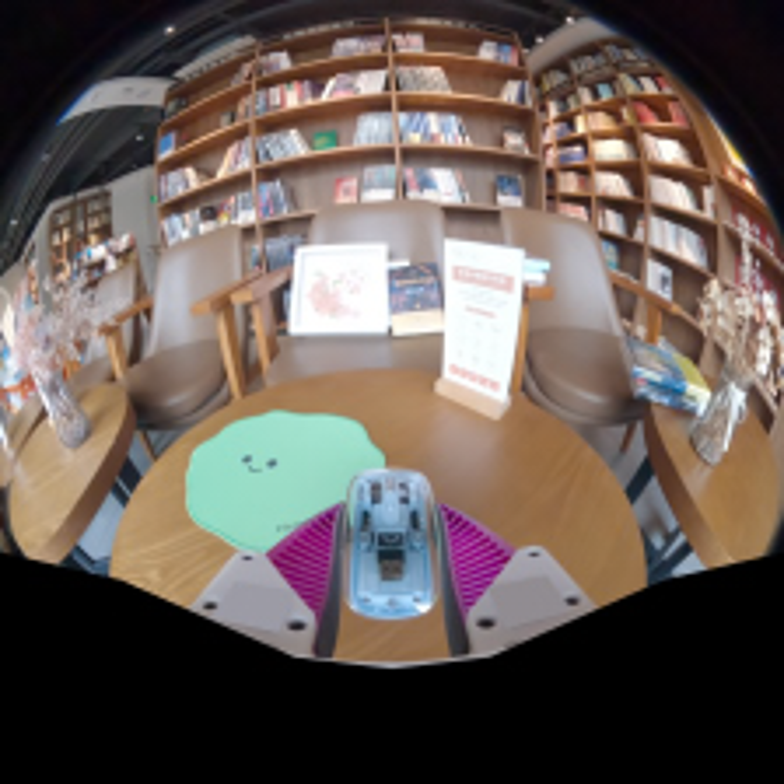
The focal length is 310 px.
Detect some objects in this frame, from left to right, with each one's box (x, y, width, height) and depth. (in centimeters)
1. brown leather chair: [105, 228, 137, 202]; 74.3 cm
2. green mouse pad: [186, 410, 199, 143]; 31.9 cm
3. brown leather chair: [262, 200, 182, 185]; 92.3 cm
4. white framed picture: [290, 245, 98, 91]; 89.6 cm
5. dark blue book: [388, 262, 56, 74]; 88.3 cm
6. white sign with stand: [434, 238, 91, 182]; 33.8 cm
7. dark blue book: [497, 175, 25, 31]; 152.5 cm
8. brown leather chair: [500, 210, 148, 217]; 68.8 cm

